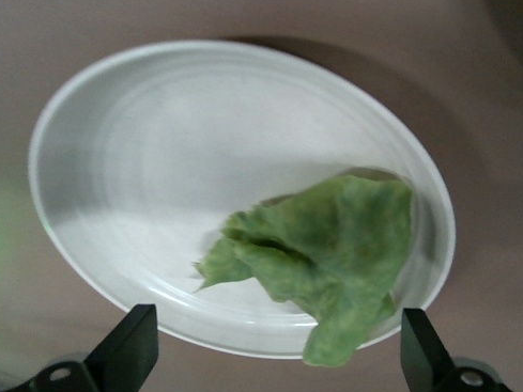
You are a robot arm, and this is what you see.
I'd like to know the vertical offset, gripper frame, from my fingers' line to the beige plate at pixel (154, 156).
up by 6.6 cm
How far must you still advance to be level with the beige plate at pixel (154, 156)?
4.0 cm
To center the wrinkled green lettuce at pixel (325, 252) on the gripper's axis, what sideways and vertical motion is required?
right by 1.9 cm, then up by 2.2 cm
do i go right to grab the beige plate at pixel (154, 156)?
no
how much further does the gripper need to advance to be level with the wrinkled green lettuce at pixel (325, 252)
3.0 cm
